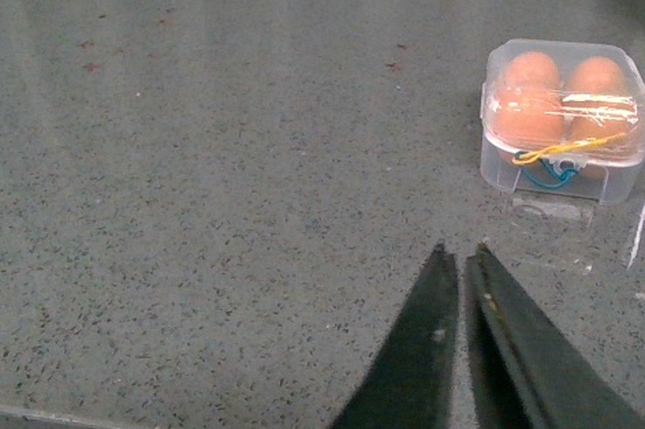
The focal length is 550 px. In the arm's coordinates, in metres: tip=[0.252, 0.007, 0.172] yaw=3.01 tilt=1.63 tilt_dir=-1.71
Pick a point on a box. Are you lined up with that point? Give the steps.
Box: at (567, 109)
Where the gripper would land if lowered vertically: (452, 263)
Gap right in the image: about 0.090 m
Gap up in the image: about 0.214 m
Image right, in the arm's axes = (cos(yaw), sin(yaw)) = (cos(3.01), sin(3.01)) = (-0.991, 0.131)
Image up, in the arm's axes = (-sin(yaw), cos(yaw)) = (-0.131, -0.991)
Move = gap right * image right + gap up * image up = 0.090 * (-0.991, 0.131) + 0.214 * (-0.131, -0.991) = (-0.117, -0.200) m
New position = tip + move = (0.252, 0.007) + (-0.117, -0.200) = (0.135, -0.193) m
Distance to move = sqrt((-0.117)^2 + (-0.200)^2) = 0.232 m
Lined up (within 0.02 m)? 0.232 >= 0.02, so no
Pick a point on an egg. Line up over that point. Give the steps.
Egg: at (532, 68)
Where the gripper would land if lowered vertically: (452, 263)
Gap right in the image: about 0.075 m
Gap up in the image: about 0.253 m
Image right, in the arm's axes = (cos(yaw), sin(yaw)) = (cos(3.01), sin(3.01)) = (-0.991, 0.131)
Image up, in the arm's axes = (-sin(yaw), cos(yaw)) = (-0.131, -0.991)
Move = gap right * image right + gap up * image up = 0.075 * (-0.991, 0.131) + 0.253 * (-0.131, -0.991) = (-0.107, -0.241) m
New position = tip + move = (0.252, 0.007) + (-0.107, -0.241) = (0.145, -0.234) m
Distance to move = sqrt((-0.107)^2 + (-0.241)^2) = 0.264 m
Lined up to begin with (within 0.02 m)? 0.264 >= 0.02, so no
